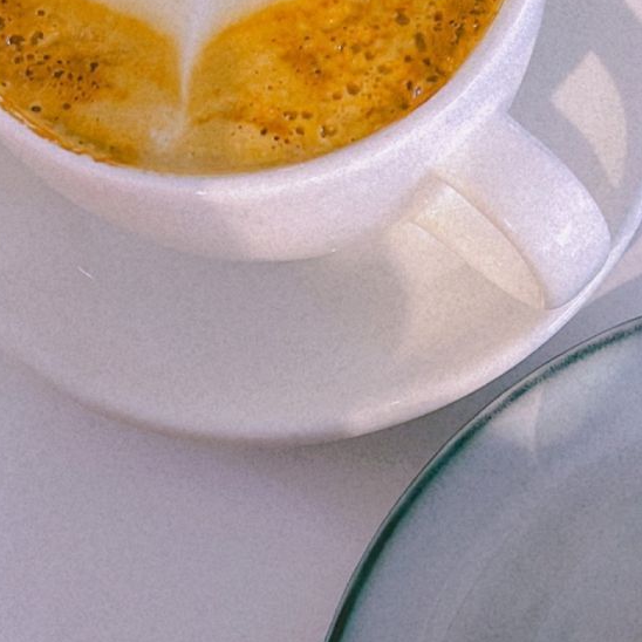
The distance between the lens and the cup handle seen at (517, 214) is 14 in.
